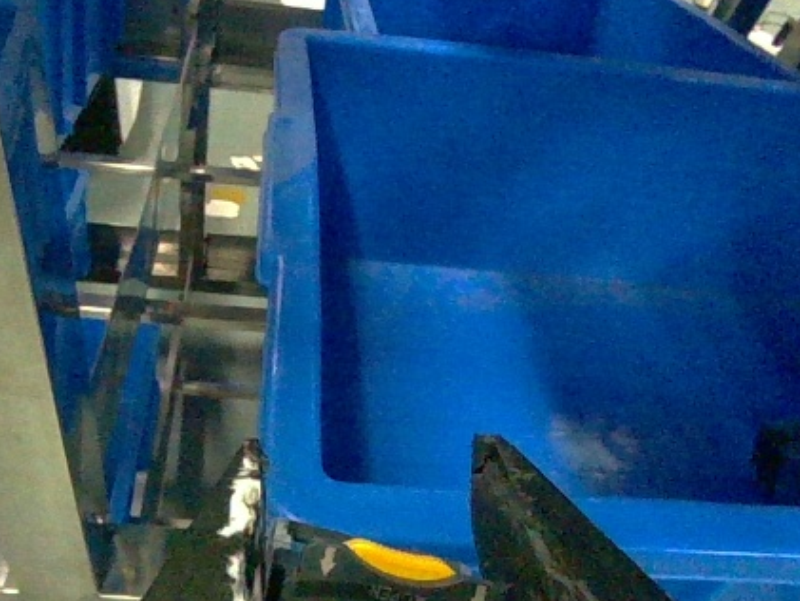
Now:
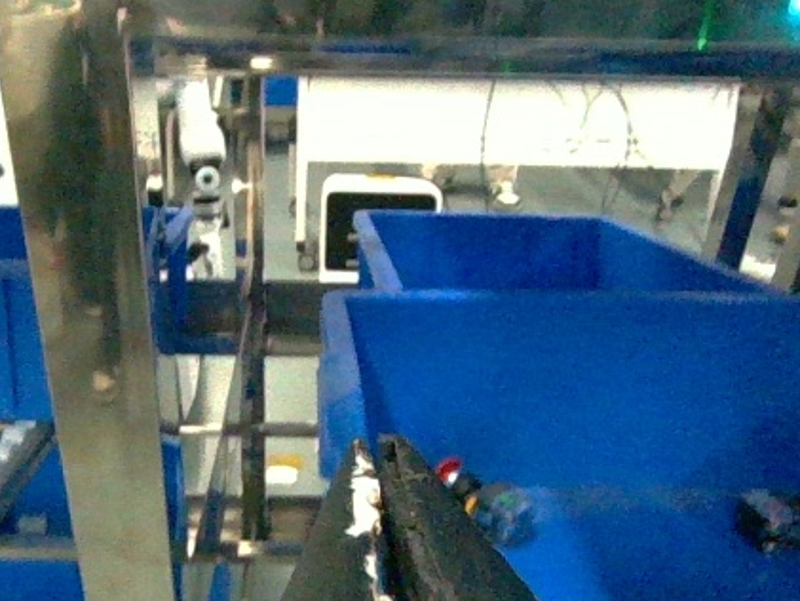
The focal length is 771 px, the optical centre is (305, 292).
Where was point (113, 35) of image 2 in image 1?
out of view
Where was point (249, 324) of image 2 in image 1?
[194, 49]
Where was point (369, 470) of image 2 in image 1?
on the gripper
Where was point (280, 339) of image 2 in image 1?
[229, 68]
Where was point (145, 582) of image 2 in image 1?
[19, 411]
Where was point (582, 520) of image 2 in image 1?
[535, 311]
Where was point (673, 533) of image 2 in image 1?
[626, 333]
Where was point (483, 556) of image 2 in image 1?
on the gripper
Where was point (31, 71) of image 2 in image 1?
out of view
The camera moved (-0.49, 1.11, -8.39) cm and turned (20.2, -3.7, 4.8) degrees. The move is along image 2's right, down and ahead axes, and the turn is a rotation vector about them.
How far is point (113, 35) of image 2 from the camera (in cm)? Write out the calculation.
Match in image 1: out of view, so can't triangulate
Estimated depth ≈ 20.5 cm
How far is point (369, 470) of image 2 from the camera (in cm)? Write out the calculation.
Match in image 1: it moves with the camera, so can't triangulate
Estimated depth ≈ 9.0 cm
